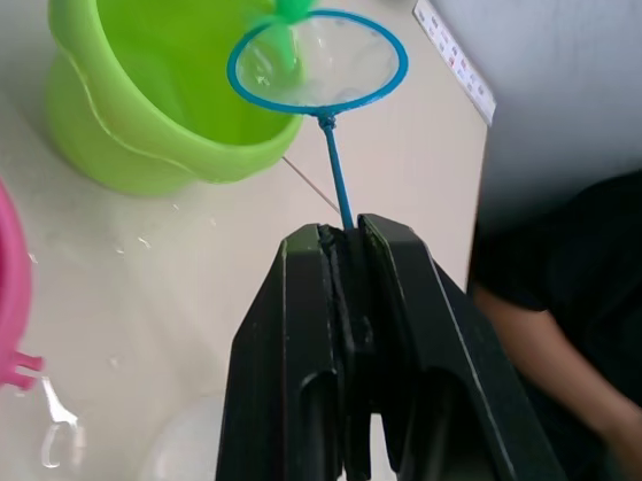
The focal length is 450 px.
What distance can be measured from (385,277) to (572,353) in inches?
28.67

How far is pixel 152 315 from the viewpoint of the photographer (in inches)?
9.70

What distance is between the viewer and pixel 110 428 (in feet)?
0.726

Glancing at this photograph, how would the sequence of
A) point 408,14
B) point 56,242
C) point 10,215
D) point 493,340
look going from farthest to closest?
point 408,14
point 56,242
point 10,215
point 493,340

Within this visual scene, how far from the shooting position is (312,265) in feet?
0.235

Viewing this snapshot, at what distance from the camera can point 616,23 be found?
1.912 ft

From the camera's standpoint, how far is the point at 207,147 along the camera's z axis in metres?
0.185

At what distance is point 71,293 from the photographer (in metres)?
0.221

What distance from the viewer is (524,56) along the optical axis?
63.9cm

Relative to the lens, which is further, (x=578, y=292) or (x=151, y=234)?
(x=578, y=292)

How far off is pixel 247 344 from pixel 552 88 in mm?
746

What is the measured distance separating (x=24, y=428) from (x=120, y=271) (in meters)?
0.084

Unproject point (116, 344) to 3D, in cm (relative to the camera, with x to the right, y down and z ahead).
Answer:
(-10.5, 5.4, 22.8)

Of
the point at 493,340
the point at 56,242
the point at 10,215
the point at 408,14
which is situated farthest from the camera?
the point at 408,14

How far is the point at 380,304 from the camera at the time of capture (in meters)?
0.069

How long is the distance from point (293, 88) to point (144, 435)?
0.190 metres

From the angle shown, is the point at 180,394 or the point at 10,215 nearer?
the point at 10,215

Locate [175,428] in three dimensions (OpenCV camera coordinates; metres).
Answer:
(-0.079, 0.102, 0.243)

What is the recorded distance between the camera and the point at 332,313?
0.067 metres

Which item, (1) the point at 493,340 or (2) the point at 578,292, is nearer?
(1) the point at 493,340

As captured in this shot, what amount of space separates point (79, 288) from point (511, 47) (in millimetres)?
638

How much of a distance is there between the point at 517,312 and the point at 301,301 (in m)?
0.713

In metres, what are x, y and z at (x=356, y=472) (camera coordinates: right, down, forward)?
(0.005, 0.035, 0.070)
